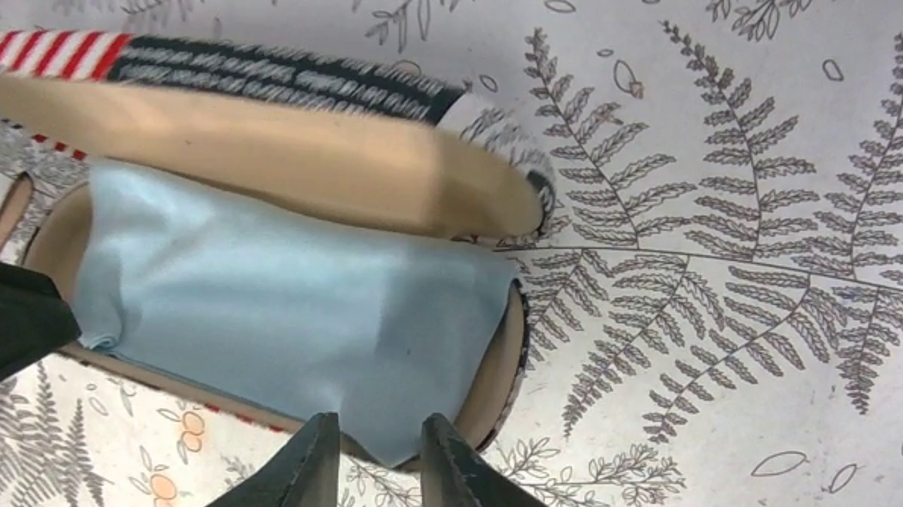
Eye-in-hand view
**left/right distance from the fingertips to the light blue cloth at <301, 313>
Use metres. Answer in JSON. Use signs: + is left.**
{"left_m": 0.020}

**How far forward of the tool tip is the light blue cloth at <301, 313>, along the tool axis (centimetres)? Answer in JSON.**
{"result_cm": 3.6}

